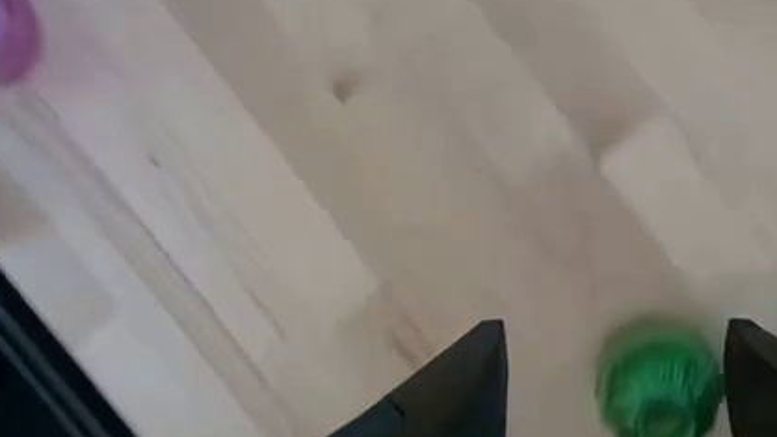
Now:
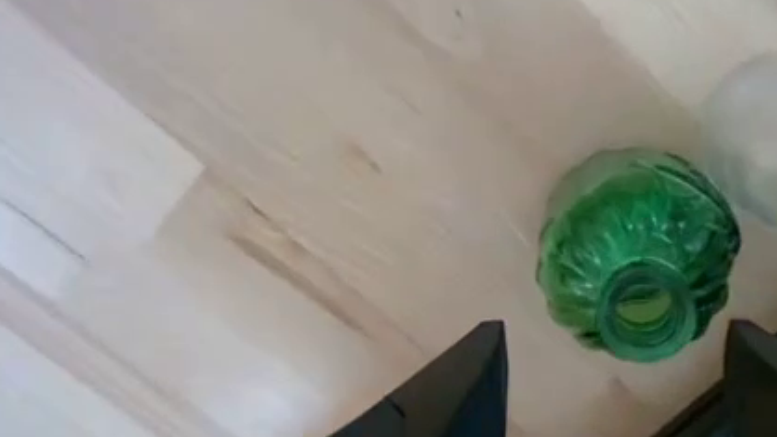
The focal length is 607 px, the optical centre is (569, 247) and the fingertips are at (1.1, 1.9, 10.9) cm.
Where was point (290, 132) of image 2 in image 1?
[445, 273]
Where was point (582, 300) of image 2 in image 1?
[624, 410]
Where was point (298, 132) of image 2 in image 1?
[450, 274]
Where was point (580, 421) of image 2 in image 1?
out of view
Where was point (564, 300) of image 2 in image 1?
[611, 409]
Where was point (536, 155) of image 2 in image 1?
[601, 316]
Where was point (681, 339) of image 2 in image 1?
out of view
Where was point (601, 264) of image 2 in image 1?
[640, 391]
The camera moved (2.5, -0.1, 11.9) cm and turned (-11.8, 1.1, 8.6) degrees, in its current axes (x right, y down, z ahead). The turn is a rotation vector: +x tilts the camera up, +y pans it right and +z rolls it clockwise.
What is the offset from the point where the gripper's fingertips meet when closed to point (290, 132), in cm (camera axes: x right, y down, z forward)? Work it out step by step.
Match in image 1: (445, 273)
Lens distortion: small
Corrected for the turn = (445, 273) rotated by (11.8, -1.1, -8.6) degrees = (427, 167)
Shift in x = 427 - 290 = 137 px
Pixels from centre = 427 - 569 = -142 px
Depth = (focal length * move right - pixels from centre * move ahead) / shift = (607 * 2.5 - (-142) * 11.9) / 137 = (1517.5 - (-1689.8)) / 137 = 3207.3 / 137 = 23.4 cm
Right of the camera = (x - centre x) * depth / focal length = (290 - 569) * 23.4 / 607 = -10.8 cm
Down from the camera = (y - centre y) * depth / focal length = (132 - 247) * 23.4 / 607 = -4.4 cm
From the fingertips = (right, down, depth) - fingertips = (-10.8, -4.4, 23.4) - (1.1, 1.9, 10.9) = (-11.9, -6.3, 12.5) cm
Between the fingers? no
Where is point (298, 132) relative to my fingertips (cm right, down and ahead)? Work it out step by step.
Match in image 1: (450, 274)
Lens distortion: small
Corrected for the turn = (450, 274) rotated by (11.8, -1.1, -8.6) degrees = (433, 167)
Shift in x = 433 - 298 = 135 px
Pixels from centre = 433 - 569 = -136 px
Depth = (focal length * move right - pixels from centre * move ahead) / shift = (607 * 2.5 - (-136) * 11.9) / 135 = (1517.5 - (-1618.4)) / 135 = 3135.9 / 135 = 23.2 cm
Right of the camera = (x - centre x) * depth / focal length = (298 - 569) * 23.2 / 607 = -10.4 cm
Down from the camera = (y - centre y) * depth / focal length = (132 - 247) * 23.2 / 607 = -4.4 cm
From the fingertips = (right, down, depth) - fingertips = (-10.4, -4.4, 23.2) - (1.1, 1.9, 10.9) = (-11.5, -6.3, 12.3) cm
Between the fingers? no
